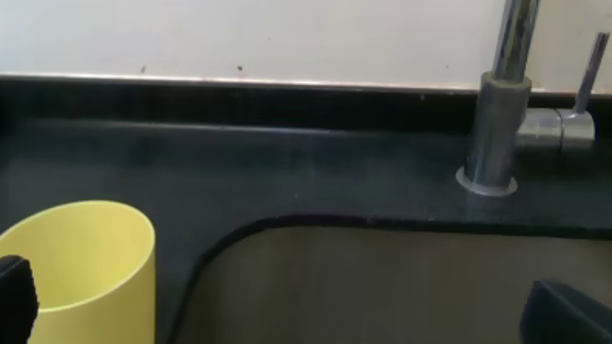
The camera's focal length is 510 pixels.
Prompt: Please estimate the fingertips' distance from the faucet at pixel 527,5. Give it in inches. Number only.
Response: 13

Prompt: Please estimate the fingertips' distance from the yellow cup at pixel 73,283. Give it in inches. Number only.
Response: 8

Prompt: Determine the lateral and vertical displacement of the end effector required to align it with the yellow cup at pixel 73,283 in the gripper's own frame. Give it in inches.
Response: left: 4 and down: 5

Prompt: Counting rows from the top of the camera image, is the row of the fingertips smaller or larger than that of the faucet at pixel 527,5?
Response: larger

